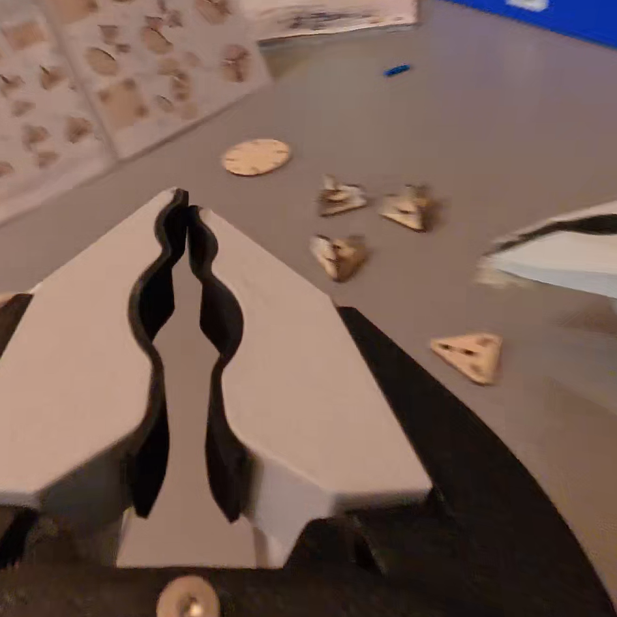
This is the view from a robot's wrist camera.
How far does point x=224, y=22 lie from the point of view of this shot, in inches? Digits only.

19

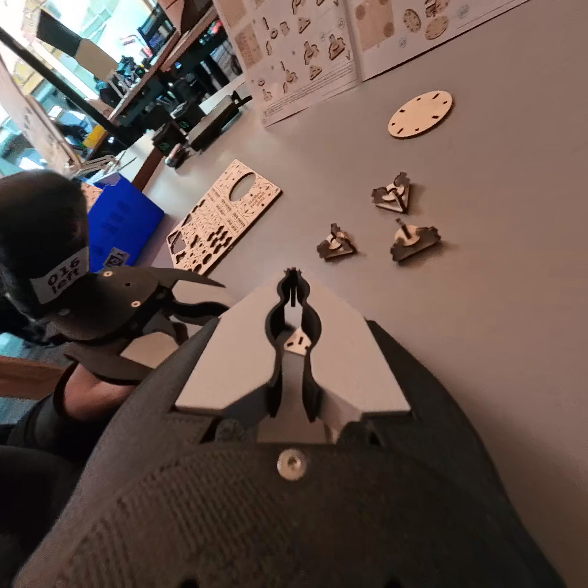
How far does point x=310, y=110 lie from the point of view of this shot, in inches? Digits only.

14

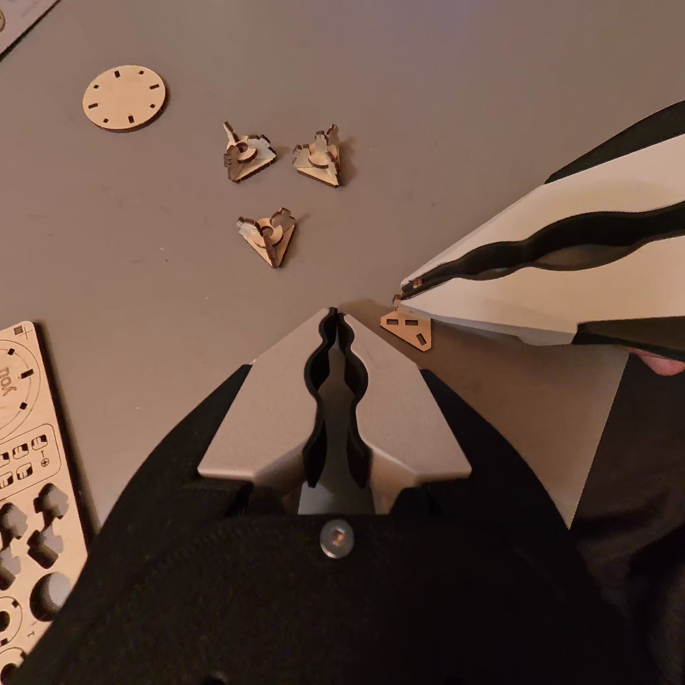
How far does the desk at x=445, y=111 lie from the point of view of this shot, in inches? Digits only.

7

